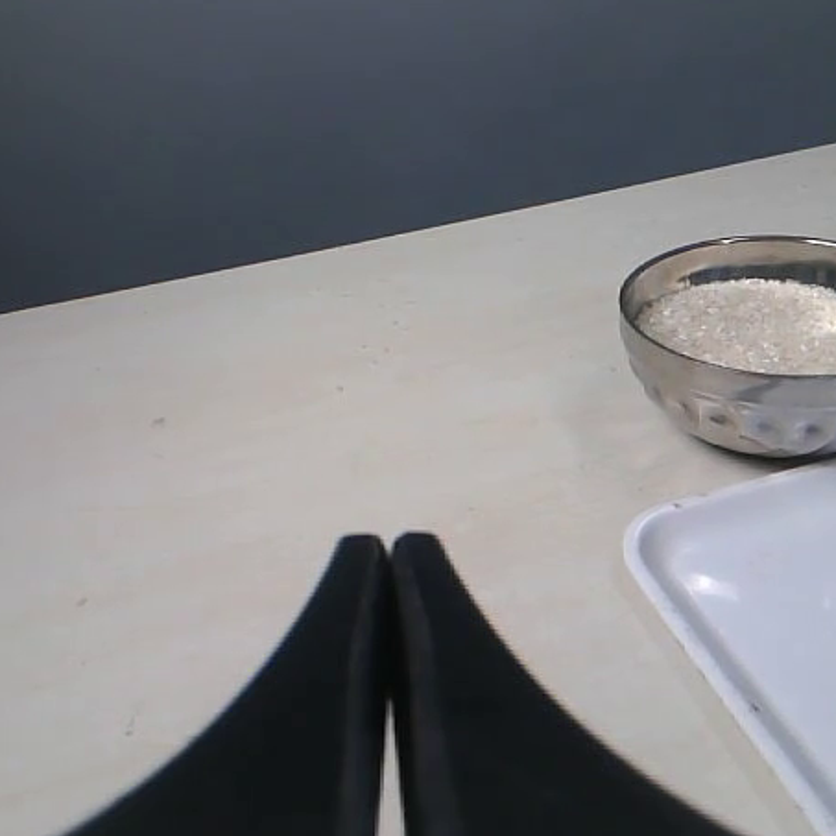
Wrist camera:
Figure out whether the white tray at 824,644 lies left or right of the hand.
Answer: Right
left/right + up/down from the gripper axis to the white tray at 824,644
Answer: Right: 0.162 meters, then down: 0.143 meters
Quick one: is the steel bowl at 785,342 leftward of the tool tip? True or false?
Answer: False
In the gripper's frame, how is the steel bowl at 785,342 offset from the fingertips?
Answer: Right: 0.204 meters, then down: 0.081 meters, then forward: 0.334 meters
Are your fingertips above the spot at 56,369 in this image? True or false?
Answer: False
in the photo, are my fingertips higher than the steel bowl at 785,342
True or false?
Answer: False
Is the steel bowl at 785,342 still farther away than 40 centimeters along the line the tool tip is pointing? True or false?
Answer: False
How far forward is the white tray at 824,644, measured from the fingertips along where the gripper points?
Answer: 0.178 meters
